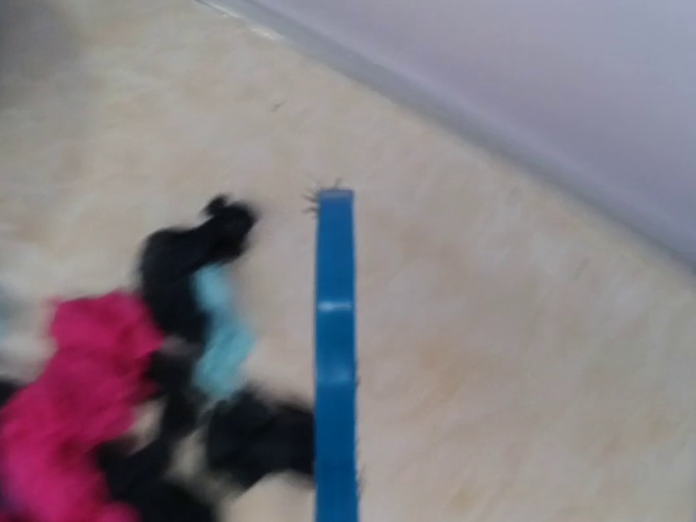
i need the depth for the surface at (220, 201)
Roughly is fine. 36 cm.
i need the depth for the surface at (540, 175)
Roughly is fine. 49 cm.
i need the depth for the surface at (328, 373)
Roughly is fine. 12 cm.
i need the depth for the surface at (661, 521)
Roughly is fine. 40 cm.
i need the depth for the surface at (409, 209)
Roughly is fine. 43 cm.
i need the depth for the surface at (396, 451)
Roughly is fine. 36 cm.
